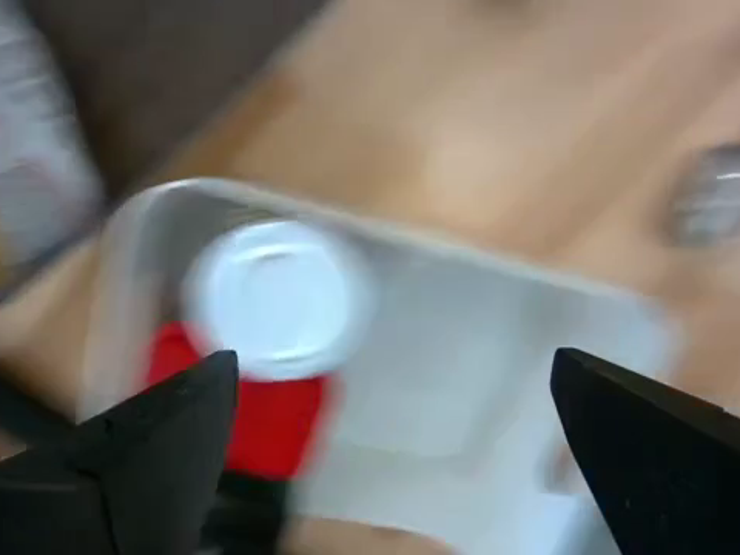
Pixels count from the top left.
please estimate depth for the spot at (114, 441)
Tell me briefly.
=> Roughly 6.5 centimetres.
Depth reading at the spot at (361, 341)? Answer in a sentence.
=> The spot at (361, 341) sits about 25.6 centimetres away.
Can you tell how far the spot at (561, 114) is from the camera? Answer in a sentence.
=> The camera is 23.5 centimetres from the spot at (561, 114).
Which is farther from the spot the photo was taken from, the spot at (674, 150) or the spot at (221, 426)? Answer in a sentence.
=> The spot at (674, 150) is deeper.
